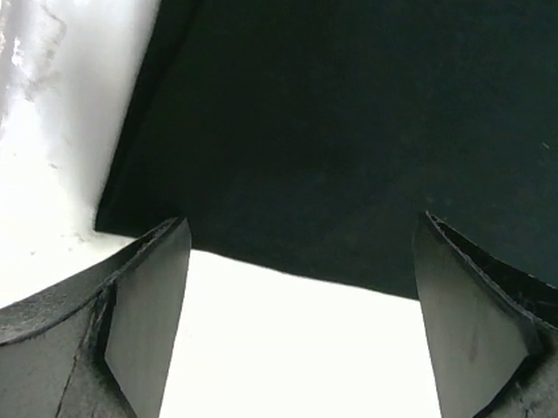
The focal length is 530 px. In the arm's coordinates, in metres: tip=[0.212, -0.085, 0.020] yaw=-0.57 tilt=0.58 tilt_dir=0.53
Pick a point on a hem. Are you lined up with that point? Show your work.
Hem: at (311, 259)
Spot straight below the gripper: (285, 210)
Offset right in the picture ≈ 0.009 m
Offset up in the picture ≈ -0.019 m
Picture right, in the arm's axes = (cos(yaw), sin(yaw)) = (cos(-0.57), sin(-0.57)) = (0.842, -0.540)
Picture up, in the arm's axes = (-sin(yaw), cos(yaw)) = (0.540, 0.842)
Move = offset right × picture right + offset up × picture up = 0.009 × (0.842, -0.540) + (-0.019) × (0.540, 0.842) = (-0.003, -0.021) m
New position = tip + move = (0.212, -0.085) + (-0.003, -0.021) = (0.209, -0.106) m
Length of the move = √((-0.003)² + (-0.021)²) = 0.021 m
Lined up (within 0.02 m)? 0.021 ≥ 0.02, so no
